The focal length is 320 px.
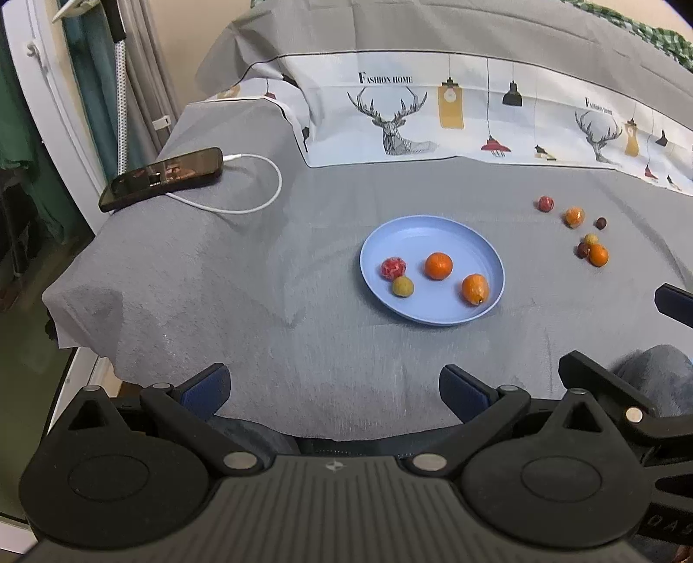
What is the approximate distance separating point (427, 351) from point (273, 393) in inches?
7.04

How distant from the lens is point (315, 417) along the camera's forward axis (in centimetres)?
31.8

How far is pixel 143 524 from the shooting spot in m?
0.036

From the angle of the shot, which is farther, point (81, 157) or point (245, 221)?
point (81, 157)

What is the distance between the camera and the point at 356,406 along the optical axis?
0.327 metres

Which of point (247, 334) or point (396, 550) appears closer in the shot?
point (396, 550)

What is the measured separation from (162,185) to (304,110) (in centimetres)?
43.1

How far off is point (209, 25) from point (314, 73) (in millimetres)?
464

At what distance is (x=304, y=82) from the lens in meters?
0.607

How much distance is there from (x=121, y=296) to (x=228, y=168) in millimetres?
211

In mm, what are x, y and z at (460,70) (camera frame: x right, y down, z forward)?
(288, -510, 587)

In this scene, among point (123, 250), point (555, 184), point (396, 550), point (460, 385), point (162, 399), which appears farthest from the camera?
point (555, 184)

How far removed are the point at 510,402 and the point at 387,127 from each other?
72.0cm

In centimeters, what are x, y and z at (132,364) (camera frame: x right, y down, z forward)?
(-17.6, 6.5, 23.1)

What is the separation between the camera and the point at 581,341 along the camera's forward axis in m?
0.335

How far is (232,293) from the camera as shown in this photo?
1.025 feet

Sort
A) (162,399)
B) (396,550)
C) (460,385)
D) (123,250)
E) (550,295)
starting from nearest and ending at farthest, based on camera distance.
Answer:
1. (396,550)
2. (162,399)
3. (460,385)
4. (123,250)
5. (550,295)

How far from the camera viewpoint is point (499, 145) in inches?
25.59

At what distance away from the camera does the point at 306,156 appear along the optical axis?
625 millimetres

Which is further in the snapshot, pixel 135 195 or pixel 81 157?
pixel 81 157

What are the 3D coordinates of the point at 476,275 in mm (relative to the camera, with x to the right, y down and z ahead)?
(176, -17, 382)

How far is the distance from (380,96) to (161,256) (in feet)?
2.035

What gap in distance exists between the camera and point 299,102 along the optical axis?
60.7 cm
